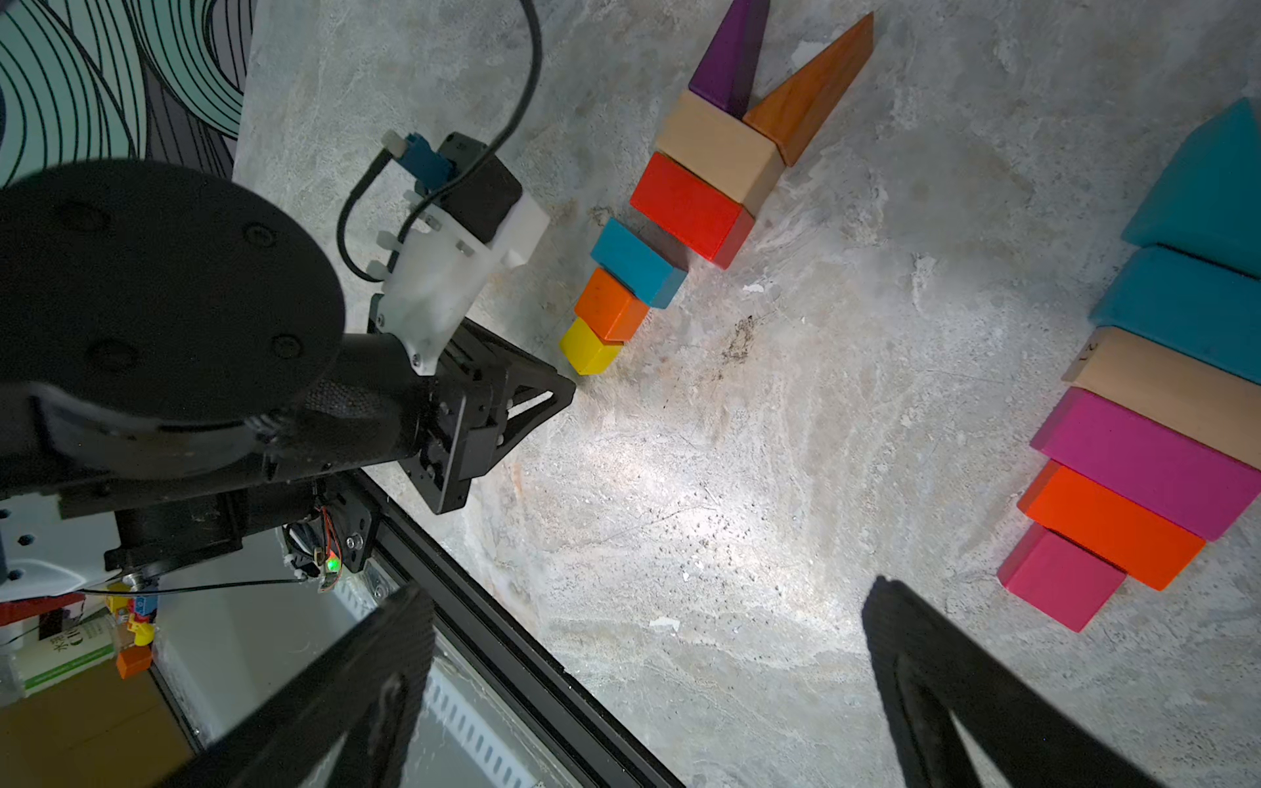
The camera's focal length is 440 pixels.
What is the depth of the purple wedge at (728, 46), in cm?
22.8
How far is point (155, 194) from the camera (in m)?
0.11
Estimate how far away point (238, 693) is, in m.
0.54
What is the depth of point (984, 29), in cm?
19.9
